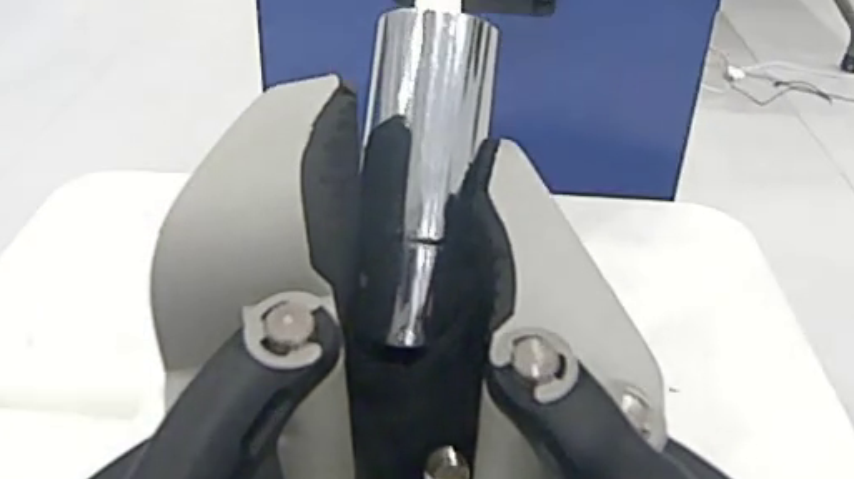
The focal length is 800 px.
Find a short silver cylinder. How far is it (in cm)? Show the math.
Location: (430, 57)
Edges: (402, 347), (440, 11)
Apparent span = sqrt((440 - 402)**2 + (347 - 11)**2) = 338 px
Real span ~ 5.2 cm
Distance from the camera = focal length * real span / apparent span = 800 * 5.2 / 338 = 12.3 cm
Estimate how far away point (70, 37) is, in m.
2.465
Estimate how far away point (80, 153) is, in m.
1.877
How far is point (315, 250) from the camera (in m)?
0.101
